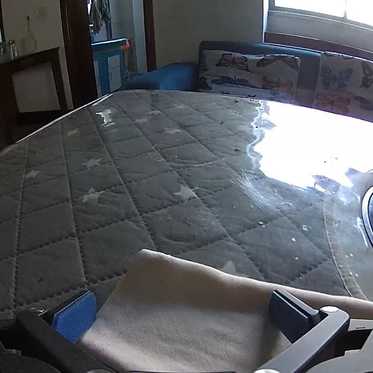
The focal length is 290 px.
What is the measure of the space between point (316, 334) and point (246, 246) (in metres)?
0.13

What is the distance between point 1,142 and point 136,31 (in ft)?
7.57

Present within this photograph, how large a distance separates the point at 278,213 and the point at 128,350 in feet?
0.53

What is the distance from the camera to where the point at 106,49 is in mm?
2974

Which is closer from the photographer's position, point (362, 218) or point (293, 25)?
point (362, 218)

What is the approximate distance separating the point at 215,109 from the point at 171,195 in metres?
0.27

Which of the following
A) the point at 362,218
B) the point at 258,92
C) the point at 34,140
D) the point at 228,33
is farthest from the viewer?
the point at 228,33

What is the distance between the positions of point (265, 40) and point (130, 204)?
204.5 centimetres

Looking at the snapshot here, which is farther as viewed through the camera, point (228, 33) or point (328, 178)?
point (228, 33)

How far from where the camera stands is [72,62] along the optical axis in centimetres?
226.3

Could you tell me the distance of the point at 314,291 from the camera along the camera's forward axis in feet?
0.53

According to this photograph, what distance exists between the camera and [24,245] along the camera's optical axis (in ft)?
0.66

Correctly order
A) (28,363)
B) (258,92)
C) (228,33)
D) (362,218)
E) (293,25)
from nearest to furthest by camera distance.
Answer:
(28,363) < (362,218) < (258,92) < (228,33) < (293,25)

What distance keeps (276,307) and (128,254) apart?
0.11 meters

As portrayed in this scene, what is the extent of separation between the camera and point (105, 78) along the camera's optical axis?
122.67 inches

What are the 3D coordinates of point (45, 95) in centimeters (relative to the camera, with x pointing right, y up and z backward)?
(-135.0, 92.6, -247.0)

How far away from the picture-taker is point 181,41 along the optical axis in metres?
1.88

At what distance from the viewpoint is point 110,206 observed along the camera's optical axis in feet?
0.80

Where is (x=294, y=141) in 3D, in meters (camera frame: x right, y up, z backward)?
(0.143, 0.064, -0.364)

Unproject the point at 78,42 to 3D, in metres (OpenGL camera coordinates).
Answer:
(-0.951, 1.335, -2.228)

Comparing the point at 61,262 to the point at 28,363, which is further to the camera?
the point at 61,262

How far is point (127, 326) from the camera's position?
14.0 cm

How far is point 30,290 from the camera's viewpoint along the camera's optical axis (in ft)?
0.54
